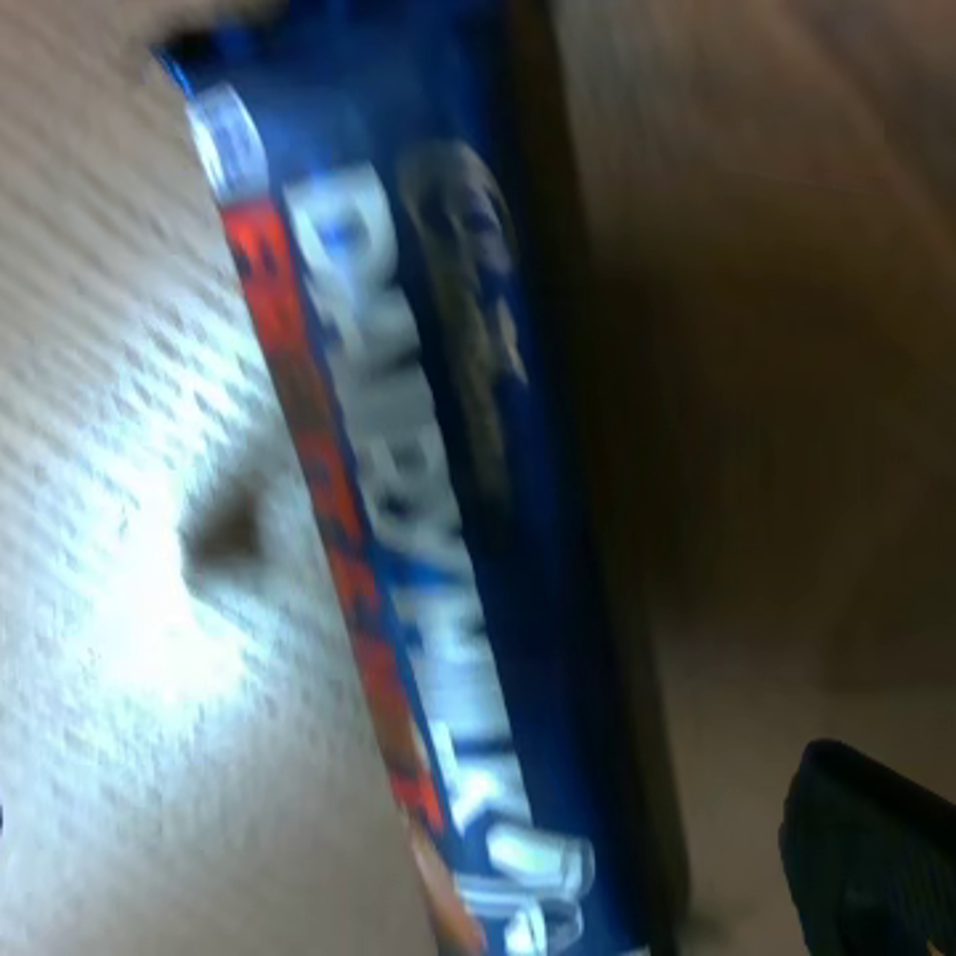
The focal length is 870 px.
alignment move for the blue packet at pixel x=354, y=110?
2 mm to the left and 68 mm up

